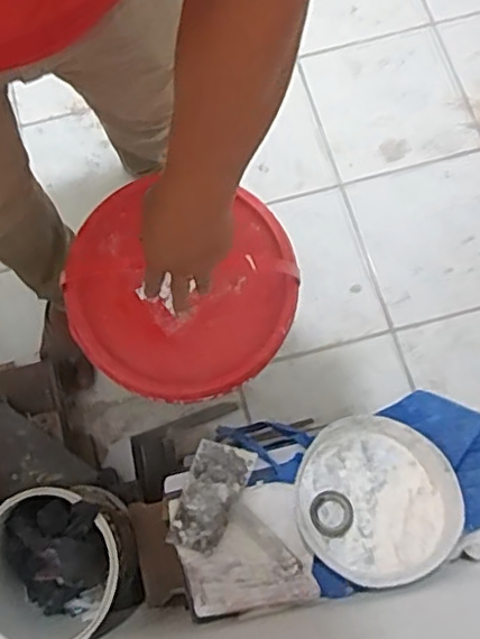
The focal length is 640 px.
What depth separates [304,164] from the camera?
1.26 meters

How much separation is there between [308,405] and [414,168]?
51.8cm

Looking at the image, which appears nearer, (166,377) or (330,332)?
(166,377)

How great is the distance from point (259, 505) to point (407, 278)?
639mm

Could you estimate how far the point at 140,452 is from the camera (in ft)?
3.67

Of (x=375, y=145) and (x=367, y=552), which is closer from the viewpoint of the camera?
(x=367, y=552)

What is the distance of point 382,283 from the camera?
126.1 centimetres

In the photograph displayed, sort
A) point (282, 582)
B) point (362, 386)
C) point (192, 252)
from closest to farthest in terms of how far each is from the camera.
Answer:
point (192, 252)
point (282, 582)
point (362, 386)

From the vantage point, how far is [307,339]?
1.25 metres

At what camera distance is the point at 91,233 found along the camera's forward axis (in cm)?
85.3

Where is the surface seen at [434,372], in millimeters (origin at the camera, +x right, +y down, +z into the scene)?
(352, 92, 1228)

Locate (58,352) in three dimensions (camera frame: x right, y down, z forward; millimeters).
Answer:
(-345, 60, 1188)

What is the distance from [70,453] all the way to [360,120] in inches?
33.35

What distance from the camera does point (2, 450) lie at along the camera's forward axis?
1032 millimetres

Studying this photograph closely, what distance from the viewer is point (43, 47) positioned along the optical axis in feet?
1.61

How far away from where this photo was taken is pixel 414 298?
126.6cm

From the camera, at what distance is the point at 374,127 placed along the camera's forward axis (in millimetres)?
1291

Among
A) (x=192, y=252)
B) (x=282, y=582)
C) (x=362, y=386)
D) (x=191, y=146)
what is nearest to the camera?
(x=191, y=146)

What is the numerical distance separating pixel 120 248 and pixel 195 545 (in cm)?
38.6

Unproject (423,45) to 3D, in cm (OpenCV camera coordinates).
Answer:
(38.6, -58.5, 134.1)

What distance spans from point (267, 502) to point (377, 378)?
504 mm

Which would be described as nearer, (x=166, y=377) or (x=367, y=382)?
(x=166, y=377)

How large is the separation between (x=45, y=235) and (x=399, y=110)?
0.78 m
